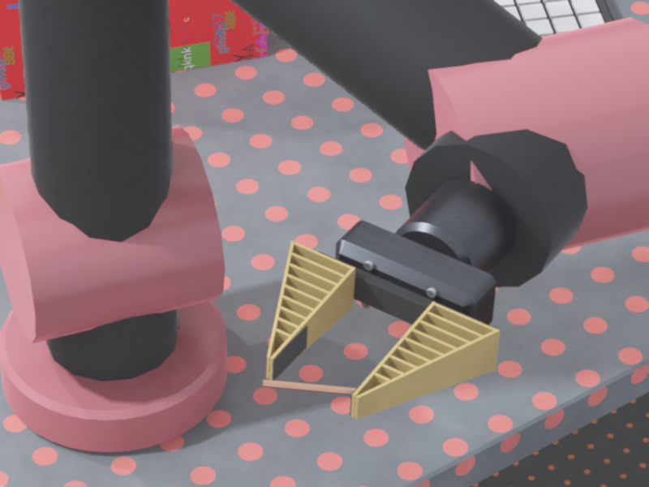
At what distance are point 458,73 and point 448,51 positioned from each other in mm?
14

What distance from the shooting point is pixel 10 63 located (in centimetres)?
192.5

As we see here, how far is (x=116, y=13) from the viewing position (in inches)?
58.76

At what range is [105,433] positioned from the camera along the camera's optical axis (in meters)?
1.674

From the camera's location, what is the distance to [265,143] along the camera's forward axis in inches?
75.15

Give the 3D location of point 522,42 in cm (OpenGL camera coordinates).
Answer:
(9.7, 9.8, -138.1)

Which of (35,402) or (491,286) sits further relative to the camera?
(35,402)

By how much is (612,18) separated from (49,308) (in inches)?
22.08

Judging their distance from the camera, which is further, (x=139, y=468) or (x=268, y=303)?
(x=268, y=303)

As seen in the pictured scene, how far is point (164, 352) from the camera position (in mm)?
1694

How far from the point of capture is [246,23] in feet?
6.419

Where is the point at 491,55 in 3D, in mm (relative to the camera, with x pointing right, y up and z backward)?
(81, 91, -1371)

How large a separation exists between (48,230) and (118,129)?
0.284 ft

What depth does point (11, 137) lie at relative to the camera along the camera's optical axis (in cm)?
191.4

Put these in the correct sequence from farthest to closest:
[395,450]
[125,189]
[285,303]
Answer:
1. [395,450]
2. [125,189]
3. [285,303]

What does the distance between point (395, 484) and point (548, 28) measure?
17.30 inches

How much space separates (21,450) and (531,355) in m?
0.322

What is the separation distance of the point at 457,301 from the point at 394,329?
0.482m

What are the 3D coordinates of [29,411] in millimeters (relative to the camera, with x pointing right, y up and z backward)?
(-177, -100, -1689)

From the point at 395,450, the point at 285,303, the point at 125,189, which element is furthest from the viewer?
the point at 395,450

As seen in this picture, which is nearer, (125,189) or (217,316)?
(125,189)

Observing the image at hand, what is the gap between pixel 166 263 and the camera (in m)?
1.624

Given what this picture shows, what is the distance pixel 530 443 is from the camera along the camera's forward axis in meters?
1.720
